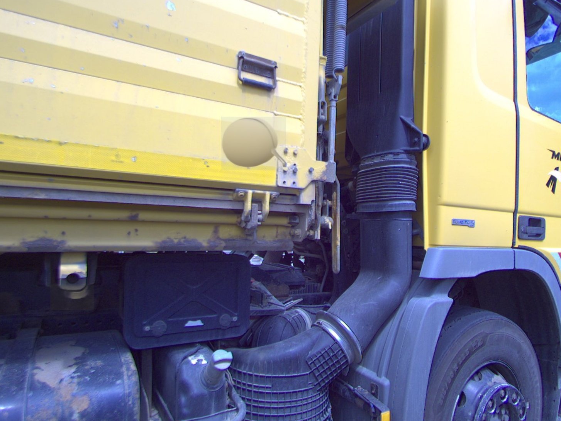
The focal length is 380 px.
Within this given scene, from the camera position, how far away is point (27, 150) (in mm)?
1128

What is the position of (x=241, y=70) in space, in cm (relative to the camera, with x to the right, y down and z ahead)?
(-11, -39, 112)

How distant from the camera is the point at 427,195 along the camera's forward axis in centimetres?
168

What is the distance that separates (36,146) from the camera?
114 centimetres

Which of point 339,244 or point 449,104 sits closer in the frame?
point 449,104

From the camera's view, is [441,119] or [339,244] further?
[339,244]

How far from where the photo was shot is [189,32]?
107 cm

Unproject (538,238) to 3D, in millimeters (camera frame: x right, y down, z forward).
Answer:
(1357, 143, 1954)

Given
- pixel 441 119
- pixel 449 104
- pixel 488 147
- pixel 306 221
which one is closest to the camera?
pixel 441 119

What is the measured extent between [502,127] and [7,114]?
188cm

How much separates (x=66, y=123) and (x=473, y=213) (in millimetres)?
1550

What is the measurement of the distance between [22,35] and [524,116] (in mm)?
2081

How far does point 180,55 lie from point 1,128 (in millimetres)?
541

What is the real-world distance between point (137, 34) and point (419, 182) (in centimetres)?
126

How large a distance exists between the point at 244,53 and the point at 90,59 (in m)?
0.54

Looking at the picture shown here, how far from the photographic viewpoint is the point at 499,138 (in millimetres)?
1798

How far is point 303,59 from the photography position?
47.2 inches

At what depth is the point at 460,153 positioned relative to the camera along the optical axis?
168 cm

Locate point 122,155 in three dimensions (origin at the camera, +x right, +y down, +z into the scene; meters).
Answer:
(-0.52, -0.17, 1.29)

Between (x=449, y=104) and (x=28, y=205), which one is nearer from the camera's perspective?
(x=28, y=205)

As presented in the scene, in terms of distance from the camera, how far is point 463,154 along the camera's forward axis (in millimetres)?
1481

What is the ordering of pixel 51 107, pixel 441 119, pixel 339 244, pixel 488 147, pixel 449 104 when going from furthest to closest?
pixel 339 244 → pixel 488 147 → pixel 449 104 → pixel 441 119 → pixel 51 107

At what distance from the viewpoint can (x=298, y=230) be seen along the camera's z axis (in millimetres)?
2750
